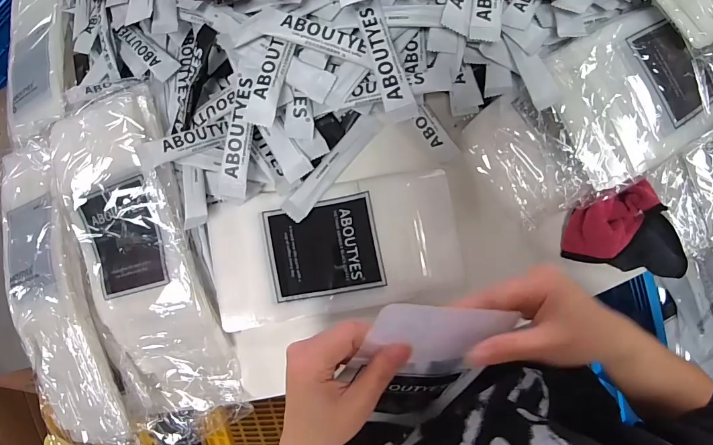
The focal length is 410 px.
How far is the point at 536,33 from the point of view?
0.281 metres

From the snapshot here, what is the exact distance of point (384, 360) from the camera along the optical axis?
0.810 feet

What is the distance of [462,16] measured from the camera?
0.944 ft

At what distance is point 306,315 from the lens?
37.6cm

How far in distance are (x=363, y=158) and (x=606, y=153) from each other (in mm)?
217

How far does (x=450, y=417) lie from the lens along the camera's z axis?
0.309 meters

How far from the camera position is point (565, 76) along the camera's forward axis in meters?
0.286

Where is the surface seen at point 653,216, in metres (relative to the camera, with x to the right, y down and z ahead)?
(0.283, 0.000, 0.320)

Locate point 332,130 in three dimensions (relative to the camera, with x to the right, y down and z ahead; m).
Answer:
(-0.023, -0.085, 0.376)

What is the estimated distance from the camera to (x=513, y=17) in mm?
284

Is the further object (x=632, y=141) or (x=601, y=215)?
(x=601, y=215)

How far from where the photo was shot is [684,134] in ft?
0.835

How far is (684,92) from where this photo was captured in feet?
0.813

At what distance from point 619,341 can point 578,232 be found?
0.129 m

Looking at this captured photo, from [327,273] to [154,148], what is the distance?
0.192 metres

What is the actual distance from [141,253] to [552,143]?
37.7 cm

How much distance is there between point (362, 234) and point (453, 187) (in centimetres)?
9.3

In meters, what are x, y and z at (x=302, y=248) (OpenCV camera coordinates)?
(-0.050, 0.025, 0.382)

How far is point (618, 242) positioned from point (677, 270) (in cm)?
7.5
